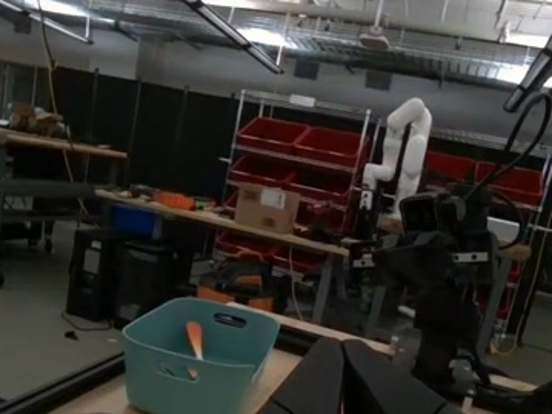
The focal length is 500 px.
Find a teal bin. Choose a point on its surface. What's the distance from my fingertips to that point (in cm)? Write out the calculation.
Where the fingertips would meet: pixel (348, 367), depth: about 11.0 cm
Teal bin: pixel (186, 390), depth: about 49.2 cm
Forward = object depth - fingertip depth = 49.2 - 11.0 = 38.2 cm
Right of the fingertips: about -12.4 cm
Down from the fingertips: about 8.9 cm
Total distance = sqrt(forward^2 + right^2 + down^2) = sqrt(38.2^2 + (-12.4)^2 + 8.9^2) = 41.1 cm
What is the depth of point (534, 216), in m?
3.568
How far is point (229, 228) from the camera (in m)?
2.847
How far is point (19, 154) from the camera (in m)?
3.500
